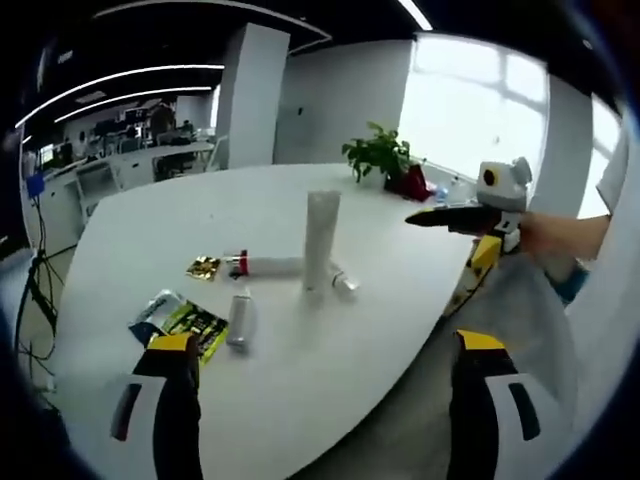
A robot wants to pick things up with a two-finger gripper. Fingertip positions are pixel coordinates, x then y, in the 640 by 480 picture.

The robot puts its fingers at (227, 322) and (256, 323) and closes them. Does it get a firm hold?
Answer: Yes

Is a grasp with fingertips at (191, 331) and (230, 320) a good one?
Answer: No

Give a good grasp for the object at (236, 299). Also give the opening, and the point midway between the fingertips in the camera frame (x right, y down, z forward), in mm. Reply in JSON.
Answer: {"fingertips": [[225, 318], [258, 319]], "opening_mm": 53, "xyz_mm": [-125, 119, 287]}

